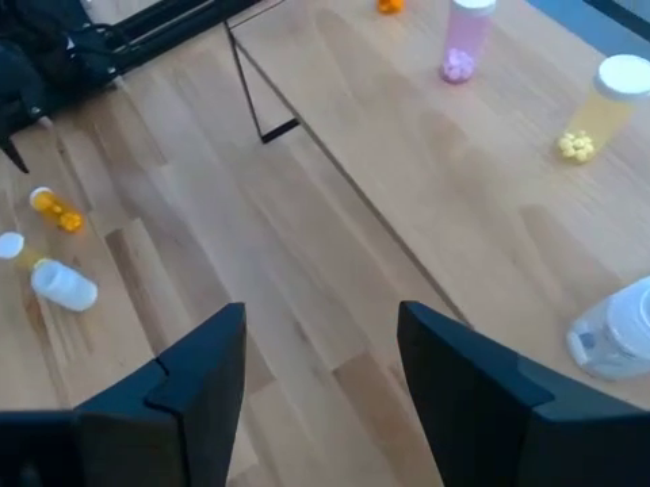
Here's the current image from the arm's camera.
1. Is the pink bottle located at column 458, row 45 lost if only the right half of the frame is kept?
no
2. Seen from the wrist camera, if the arm fetches the pink bottle located at column 458, row 45 and brings it back to the gripper's starting point, is the trip back a move to the left?
yes
3. To close up the packing gap between the gripper and the white cap located at column 626, row 79, which direction should the white cap located at column 626, row 79 be pushed, as seen from the camera, right or left?
left
